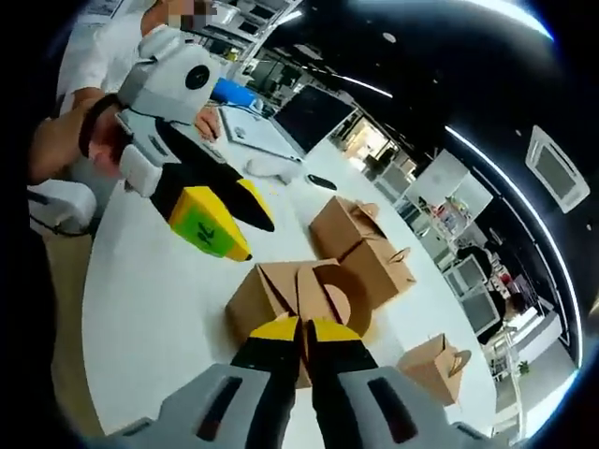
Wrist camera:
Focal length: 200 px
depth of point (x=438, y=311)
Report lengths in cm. 48.8 centimetres.
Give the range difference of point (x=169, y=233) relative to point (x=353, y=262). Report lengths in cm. -10.7 centimetres.
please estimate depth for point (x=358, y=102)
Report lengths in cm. 428.0 centimetres.
